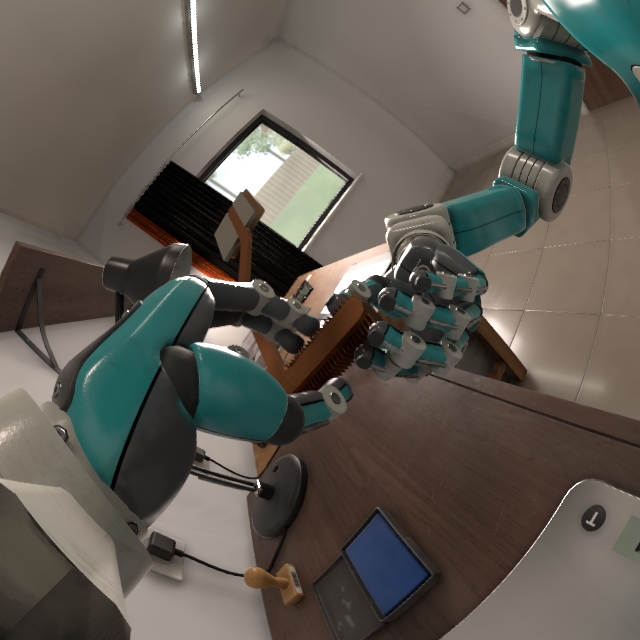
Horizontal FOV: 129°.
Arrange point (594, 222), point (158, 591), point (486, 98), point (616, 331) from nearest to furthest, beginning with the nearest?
point (158, 591), point (616, 331), point (594, 222), point (486, 98)

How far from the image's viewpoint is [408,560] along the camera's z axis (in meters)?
0.181

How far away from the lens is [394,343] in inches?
3.76

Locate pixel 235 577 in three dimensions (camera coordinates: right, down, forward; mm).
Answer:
(-137, 417, 312)

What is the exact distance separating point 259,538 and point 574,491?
19.61 inches

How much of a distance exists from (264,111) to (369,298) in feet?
9.255

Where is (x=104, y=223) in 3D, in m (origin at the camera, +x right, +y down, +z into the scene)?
(-1.778, -0.796, 1.782)

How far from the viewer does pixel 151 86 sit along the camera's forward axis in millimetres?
1289

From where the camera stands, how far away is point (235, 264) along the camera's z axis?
2.076 metres

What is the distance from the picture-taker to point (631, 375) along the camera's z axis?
1.646 feet

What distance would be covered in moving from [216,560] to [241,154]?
4.556 m

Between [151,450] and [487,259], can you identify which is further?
[487,259]

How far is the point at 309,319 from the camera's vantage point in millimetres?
119

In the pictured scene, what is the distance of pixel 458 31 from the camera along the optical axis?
1.171 meters

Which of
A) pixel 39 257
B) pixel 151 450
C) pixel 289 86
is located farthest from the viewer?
pixel 289 86

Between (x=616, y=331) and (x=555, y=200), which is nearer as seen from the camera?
(x=555, y=200)

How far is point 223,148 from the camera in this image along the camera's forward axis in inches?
81.33

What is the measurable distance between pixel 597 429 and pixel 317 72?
339.1cm

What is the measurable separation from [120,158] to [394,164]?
250.6 centimetres

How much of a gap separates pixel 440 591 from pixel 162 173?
258.0 cm

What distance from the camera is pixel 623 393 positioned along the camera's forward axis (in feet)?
1.661

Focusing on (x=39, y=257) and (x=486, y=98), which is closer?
(x=39, y=257)

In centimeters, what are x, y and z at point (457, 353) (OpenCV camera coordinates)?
(5.3, 1.3, 10.0)
